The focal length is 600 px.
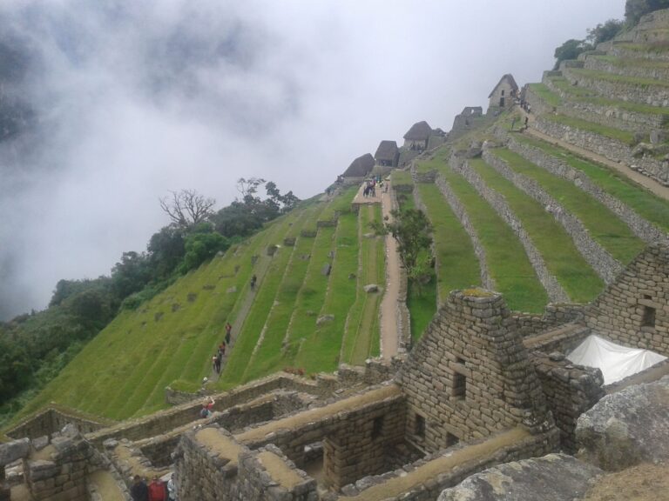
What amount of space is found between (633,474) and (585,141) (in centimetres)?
3616

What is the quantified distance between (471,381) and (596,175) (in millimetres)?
25805

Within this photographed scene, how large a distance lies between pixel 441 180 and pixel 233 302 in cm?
1829

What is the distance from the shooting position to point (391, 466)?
8602 millimetres

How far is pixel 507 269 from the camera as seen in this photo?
24.6 metres

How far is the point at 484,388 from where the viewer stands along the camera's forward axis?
7.40 meters

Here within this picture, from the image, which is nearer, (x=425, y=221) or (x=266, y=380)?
(x=266, y=380)

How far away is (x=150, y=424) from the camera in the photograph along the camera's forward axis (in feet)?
47.8

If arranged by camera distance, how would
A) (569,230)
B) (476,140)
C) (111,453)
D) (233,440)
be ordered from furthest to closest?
1. (476,140)
2. (569,230)
3. (111,453)
4. (233,440)

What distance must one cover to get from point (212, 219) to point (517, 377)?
203 feet

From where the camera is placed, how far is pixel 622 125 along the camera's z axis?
3444 cm

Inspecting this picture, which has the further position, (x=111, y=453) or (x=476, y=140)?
(x=476, y=140)

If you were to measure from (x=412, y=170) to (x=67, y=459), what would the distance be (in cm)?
4859

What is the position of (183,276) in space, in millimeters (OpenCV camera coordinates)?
(-13563, 2306, 54062)

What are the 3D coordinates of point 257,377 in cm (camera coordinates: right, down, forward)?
(-298, 490, 2330)

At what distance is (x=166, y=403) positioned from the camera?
2078 cm

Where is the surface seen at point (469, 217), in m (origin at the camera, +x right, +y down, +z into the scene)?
(7.12, -1.73, 31.88)

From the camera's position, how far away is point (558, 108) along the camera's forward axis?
44.9 meters

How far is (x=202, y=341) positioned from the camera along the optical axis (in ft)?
107

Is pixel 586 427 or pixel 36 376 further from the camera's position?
pixel 36 376

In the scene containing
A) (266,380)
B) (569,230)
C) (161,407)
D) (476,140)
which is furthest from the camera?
(476,140)

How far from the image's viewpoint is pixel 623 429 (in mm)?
3814

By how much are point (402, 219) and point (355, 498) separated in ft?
73.1
